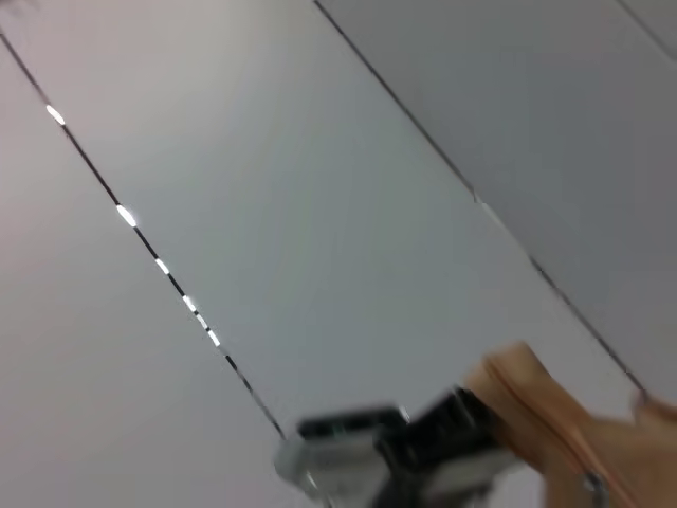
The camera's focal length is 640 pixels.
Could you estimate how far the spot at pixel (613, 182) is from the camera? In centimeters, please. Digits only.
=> 68.1
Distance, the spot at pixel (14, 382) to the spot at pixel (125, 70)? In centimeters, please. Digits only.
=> 44.4
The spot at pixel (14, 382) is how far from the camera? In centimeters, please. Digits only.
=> 79.8
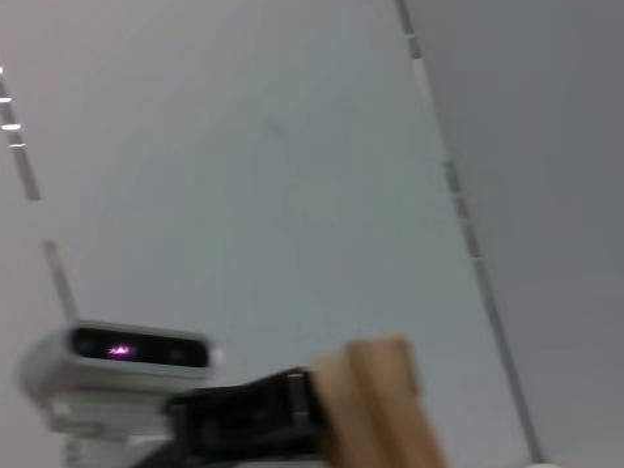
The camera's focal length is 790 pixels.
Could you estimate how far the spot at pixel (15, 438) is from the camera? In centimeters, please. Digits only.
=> 74.2
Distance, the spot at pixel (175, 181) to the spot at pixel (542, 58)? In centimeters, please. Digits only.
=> 36.2
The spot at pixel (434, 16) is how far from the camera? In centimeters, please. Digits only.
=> 79.9
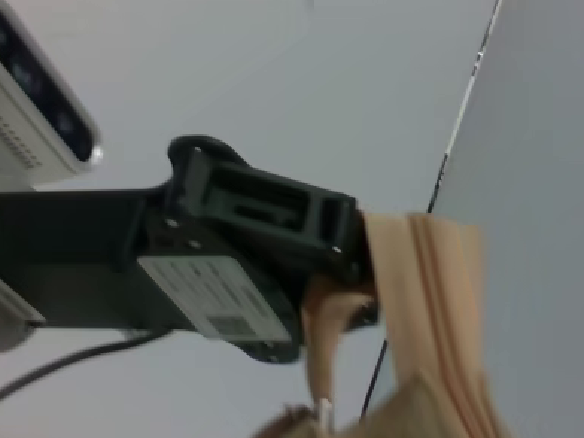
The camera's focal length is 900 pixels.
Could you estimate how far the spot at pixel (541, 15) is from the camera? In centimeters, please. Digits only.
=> 73.7
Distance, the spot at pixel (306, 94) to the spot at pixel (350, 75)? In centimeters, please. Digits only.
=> 4.4
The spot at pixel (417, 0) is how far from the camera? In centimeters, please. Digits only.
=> 77.4
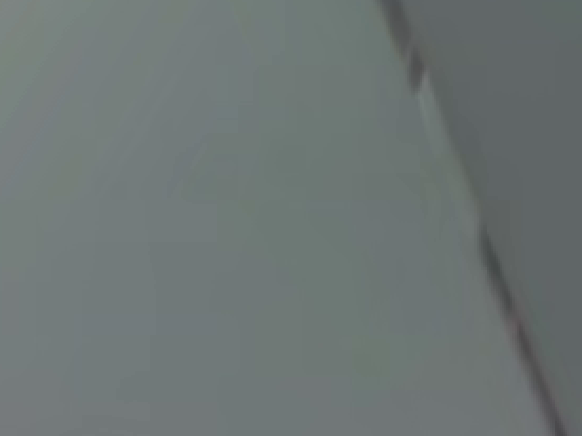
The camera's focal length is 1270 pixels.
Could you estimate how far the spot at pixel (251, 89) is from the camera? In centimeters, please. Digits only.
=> 87.5
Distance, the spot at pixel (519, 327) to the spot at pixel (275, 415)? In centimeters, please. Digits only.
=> 18.7
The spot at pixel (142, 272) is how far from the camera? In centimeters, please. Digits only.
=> 83.7
